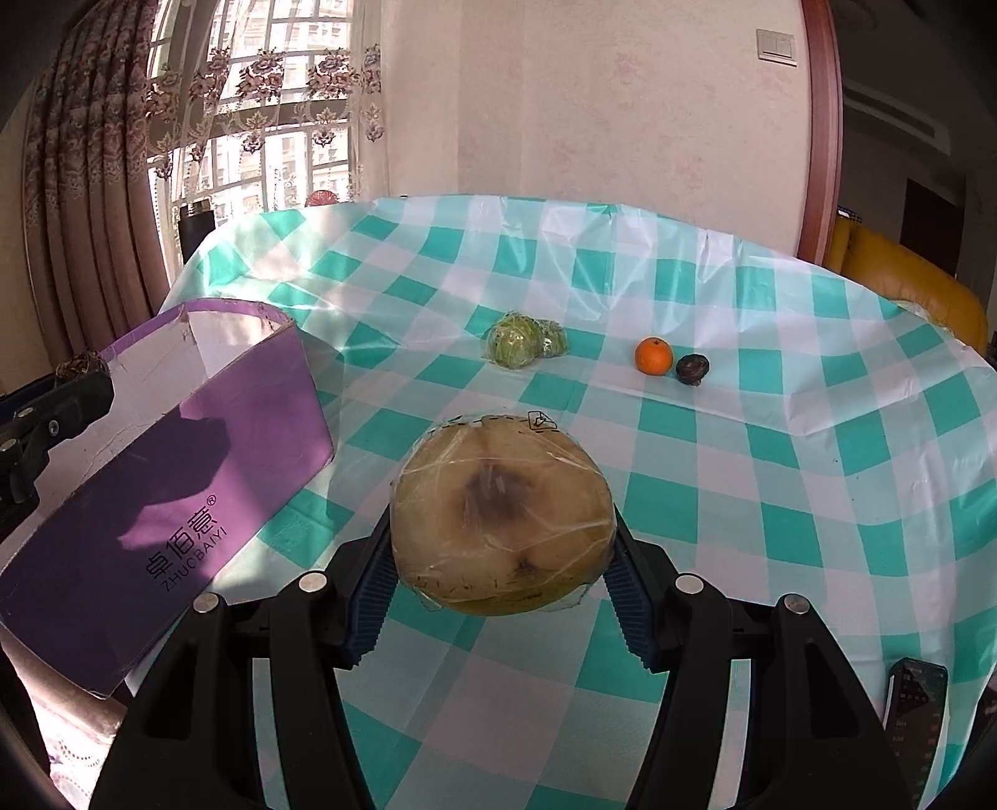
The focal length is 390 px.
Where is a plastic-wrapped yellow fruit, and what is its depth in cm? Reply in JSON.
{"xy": [503, 518], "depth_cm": 9.4}
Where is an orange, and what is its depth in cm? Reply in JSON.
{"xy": [652, 356], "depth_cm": 39.2}
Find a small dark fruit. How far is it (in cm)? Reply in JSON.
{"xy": [690, 369], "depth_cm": 38.1}
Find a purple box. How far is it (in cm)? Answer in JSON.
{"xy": [212, 431], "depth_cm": 17.3}
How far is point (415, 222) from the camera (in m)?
0.530
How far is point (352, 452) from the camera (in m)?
0.299
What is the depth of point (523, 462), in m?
0.107
